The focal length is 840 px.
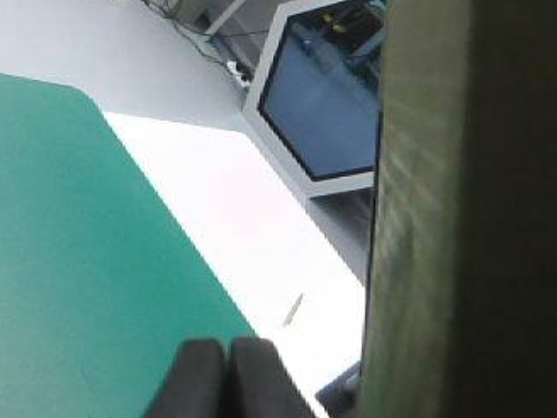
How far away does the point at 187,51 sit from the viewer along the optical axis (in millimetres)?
4598

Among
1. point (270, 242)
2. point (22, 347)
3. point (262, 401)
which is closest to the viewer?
point (262, 401)

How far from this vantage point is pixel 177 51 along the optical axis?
4.464 m

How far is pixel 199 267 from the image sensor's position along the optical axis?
3.072 feet

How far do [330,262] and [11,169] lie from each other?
4.025 feet

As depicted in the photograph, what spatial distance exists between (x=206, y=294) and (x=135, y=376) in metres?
0.208

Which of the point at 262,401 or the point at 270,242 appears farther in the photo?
the point at 270,242

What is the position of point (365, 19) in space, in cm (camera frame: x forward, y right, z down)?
(435.1, 45.1, -98.2)

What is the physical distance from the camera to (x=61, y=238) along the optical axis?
75.4 centimetres

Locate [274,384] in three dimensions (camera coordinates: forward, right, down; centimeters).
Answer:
(10.1, -0.1, 2.1)

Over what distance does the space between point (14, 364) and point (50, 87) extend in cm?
42.8

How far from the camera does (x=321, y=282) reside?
1.791 meters

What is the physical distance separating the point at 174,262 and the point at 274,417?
2.657ft

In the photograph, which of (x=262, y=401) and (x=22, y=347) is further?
(x=22, y=347)

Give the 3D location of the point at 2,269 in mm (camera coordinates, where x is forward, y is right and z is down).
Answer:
(659, -219, 48)

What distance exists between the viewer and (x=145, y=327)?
0.767 meters

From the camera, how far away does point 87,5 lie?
12.742ft

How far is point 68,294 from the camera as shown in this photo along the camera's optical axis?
27.84 inches

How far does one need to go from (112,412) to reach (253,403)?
0.583 metres

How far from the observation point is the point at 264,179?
1990 millimetres

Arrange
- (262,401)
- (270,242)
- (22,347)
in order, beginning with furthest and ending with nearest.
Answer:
(270,242), (22,347), (262,401)

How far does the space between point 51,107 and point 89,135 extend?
0.053 meters
